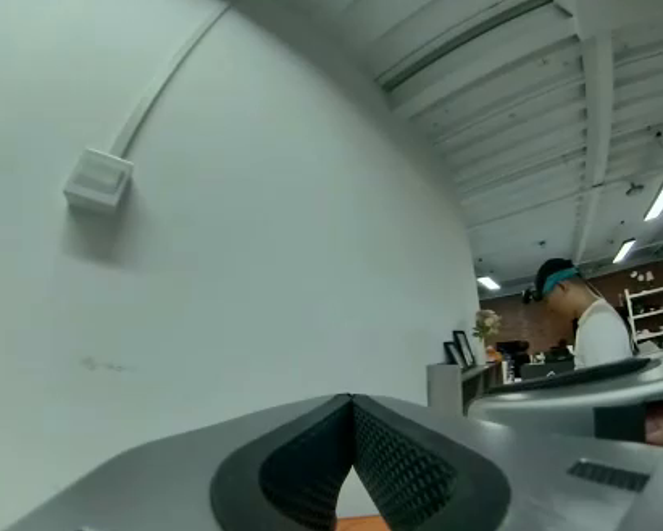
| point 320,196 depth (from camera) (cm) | 65.7 |
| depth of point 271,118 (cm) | 59.8 |
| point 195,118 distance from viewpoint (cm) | 44.7 |
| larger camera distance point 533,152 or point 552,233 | point 552,233 |
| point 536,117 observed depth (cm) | 131.4 |
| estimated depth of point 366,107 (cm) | 103.7 |
